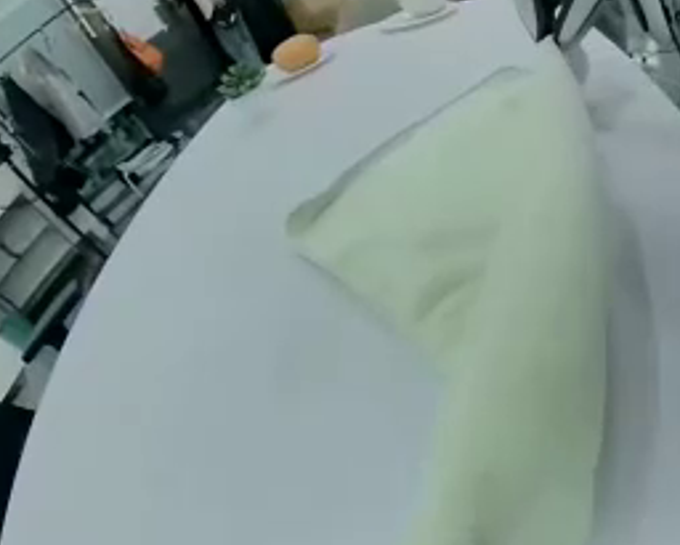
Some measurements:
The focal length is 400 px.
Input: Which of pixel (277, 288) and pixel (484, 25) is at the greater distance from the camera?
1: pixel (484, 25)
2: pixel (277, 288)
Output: 1
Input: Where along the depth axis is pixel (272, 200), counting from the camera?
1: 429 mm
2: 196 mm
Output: 1
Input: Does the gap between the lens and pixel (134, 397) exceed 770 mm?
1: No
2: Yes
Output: 1
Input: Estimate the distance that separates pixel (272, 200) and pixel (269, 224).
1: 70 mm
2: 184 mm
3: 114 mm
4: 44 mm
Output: 4
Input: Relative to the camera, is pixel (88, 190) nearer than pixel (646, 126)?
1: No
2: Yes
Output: 1
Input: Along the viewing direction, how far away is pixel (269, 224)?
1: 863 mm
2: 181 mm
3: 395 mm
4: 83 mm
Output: 3
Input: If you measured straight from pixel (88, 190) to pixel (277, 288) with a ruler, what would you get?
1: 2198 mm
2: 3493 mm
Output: 2
